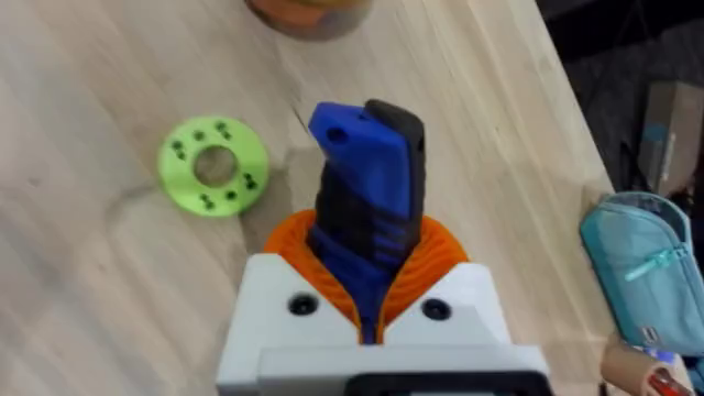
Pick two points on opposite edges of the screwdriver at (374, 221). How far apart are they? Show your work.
Physical size ~ 4.4 cm
Opposite edges: (314, 220), (422, 222)
Size in pixels = sqrt((422 - 314)**2 + (222 - 220)**2) = 108 px
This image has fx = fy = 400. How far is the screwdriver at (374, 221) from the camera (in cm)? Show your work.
Distance = focal length * physical size / size in pixels = 400 * 4.4 / 108 = 16.3 cm
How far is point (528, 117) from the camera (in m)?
0.472
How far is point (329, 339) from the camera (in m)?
0.117
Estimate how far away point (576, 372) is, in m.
0.530
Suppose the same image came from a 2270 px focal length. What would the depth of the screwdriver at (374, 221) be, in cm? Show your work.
Distance = focal length * physical size / size in pixels = 2270 * 4.4 / 108 = 92.5 cm
